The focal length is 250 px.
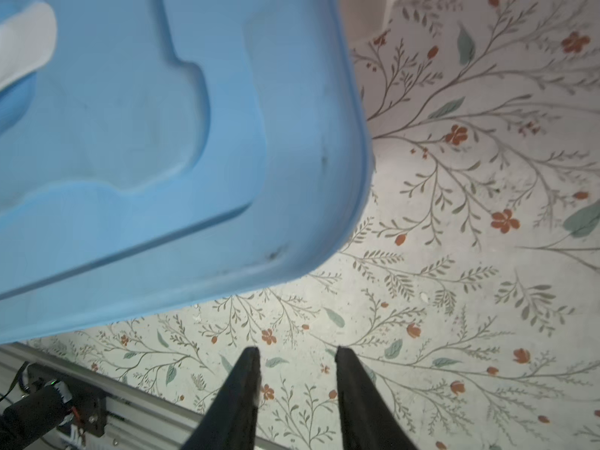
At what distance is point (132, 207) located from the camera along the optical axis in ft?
0.28

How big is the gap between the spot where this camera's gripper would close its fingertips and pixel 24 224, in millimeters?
128

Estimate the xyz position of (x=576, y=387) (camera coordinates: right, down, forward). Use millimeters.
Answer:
(214, 118, 199)

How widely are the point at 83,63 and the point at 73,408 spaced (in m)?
0.55

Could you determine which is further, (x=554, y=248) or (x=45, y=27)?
(x=554, y=248)

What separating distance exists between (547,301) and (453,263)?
0.07 metres

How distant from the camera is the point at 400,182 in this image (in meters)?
0.23

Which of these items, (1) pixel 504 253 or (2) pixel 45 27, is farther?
(1) pixel 504 253

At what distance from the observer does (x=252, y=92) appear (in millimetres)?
67

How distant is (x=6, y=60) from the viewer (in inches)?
4.01

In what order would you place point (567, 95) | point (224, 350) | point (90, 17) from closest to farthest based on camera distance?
point (90, 17)
point (567, 95)
point (224, 350)

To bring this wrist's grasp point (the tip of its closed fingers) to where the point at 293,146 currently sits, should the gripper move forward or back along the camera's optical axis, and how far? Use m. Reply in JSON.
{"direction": "back", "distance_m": 0.031}

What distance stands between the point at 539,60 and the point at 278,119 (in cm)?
23.8

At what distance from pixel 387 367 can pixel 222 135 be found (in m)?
0.26

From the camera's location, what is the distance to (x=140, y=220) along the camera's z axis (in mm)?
86

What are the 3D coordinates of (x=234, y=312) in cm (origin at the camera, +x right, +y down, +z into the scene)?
(-7.9, 9.8, 30.3)

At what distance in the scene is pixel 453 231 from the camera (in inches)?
8.56

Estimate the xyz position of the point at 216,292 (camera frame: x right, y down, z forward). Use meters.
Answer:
(-0.026, 0.020, 0.080)

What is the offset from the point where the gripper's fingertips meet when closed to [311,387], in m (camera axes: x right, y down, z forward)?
(0.014, 0.117, 0.182)

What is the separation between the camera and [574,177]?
0.612 feet

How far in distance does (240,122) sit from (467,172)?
8.26 inches

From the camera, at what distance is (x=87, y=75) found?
8.8 centimetres

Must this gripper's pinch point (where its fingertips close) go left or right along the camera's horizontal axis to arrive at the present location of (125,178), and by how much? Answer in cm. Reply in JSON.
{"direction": "left", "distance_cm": 5.8}

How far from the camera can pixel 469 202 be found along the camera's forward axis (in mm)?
211

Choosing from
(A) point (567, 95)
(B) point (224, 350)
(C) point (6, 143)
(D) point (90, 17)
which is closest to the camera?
(D) point (90, 17)

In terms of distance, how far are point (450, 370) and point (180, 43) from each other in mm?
287

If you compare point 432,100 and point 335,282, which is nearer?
point 432,100
